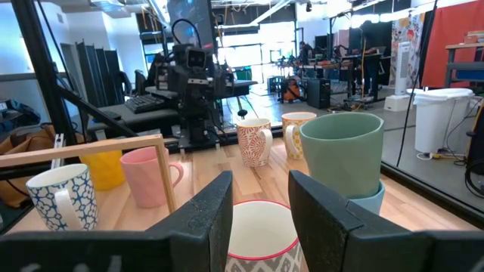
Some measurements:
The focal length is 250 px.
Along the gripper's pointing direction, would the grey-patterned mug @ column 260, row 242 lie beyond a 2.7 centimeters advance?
yep
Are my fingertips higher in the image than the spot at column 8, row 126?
nope
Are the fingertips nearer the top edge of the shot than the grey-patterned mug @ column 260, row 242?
yep
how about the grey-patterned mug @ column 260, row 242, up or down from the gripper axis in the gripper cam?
down
